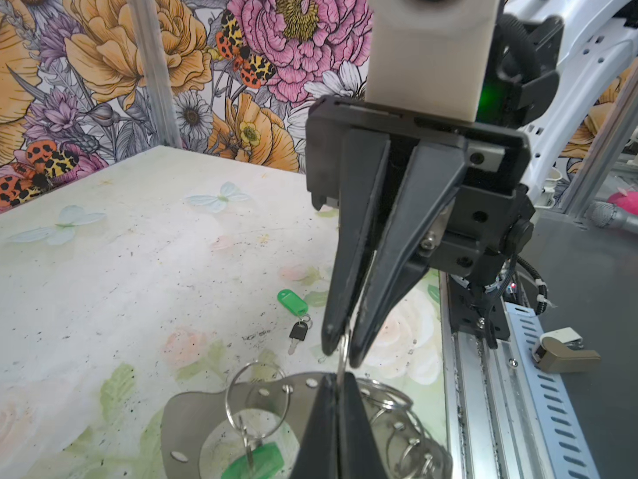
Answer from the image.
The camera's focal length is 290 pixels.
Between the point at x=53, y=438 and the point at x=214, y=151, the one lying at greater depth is the point at x=214, y=151.
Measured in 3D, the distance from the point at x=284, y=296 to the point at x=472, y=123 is 12.8 inches.
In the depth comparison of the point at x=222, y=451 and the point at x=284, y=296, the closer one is the point at x=222, y=451.
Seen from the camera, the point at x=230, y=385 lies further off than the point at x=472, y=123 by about 7.3 inches.
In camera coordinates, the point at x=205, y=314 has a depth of 14.9 inches.
